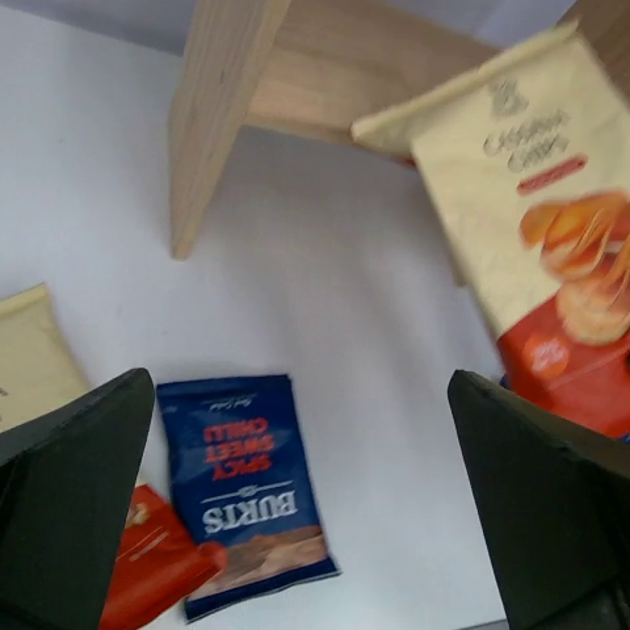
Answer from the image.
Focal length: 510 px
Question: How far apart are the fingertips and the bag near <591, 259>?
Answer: 24.5cm

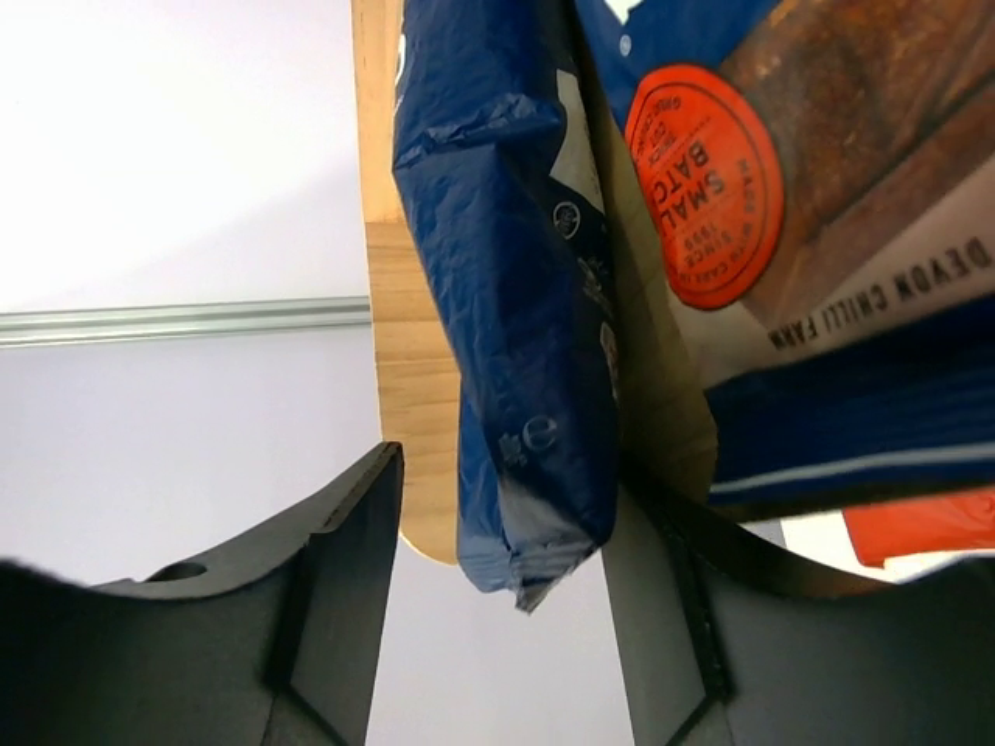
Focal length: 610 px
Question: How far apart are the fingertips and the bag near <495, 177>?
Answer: 7.0cm

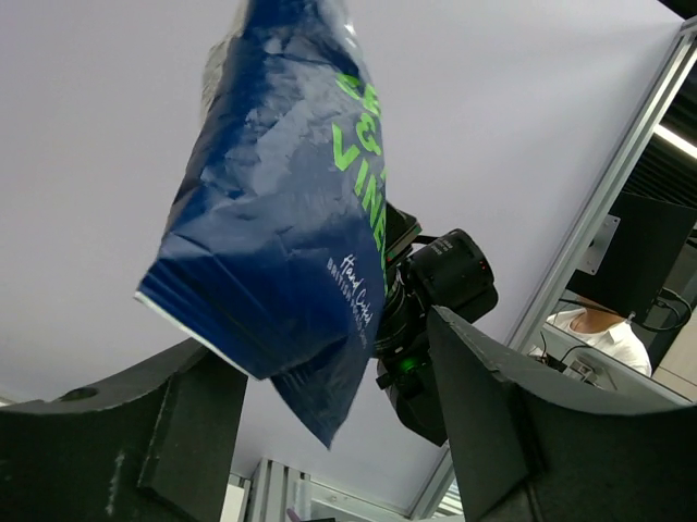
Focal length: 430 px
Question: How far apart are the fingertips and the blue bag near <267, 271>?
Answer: 6.6cm

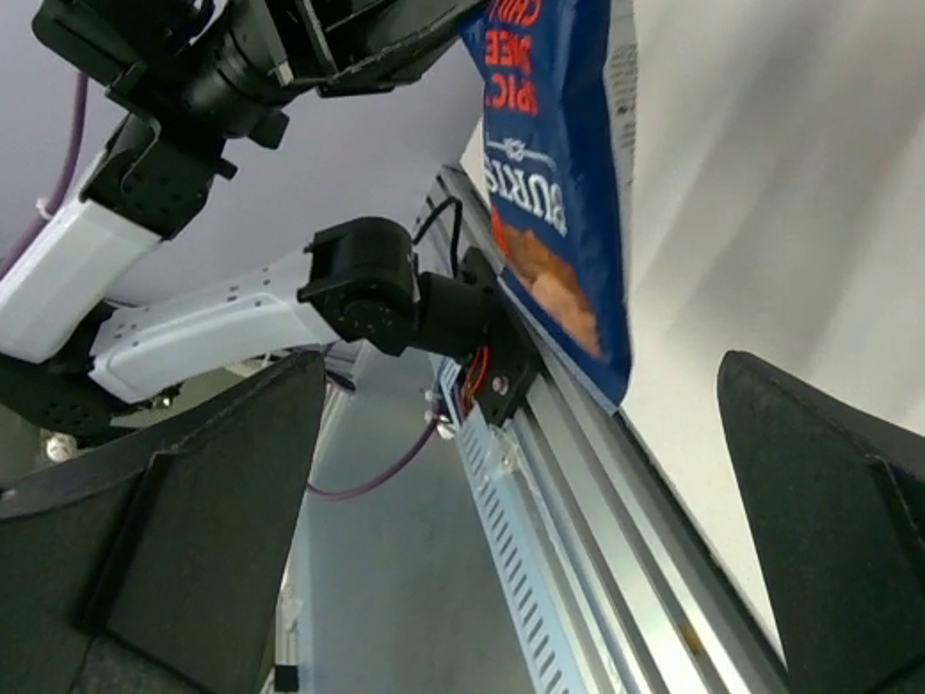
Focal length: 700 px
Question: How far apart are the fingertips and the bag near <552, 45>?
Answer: 12.2cm

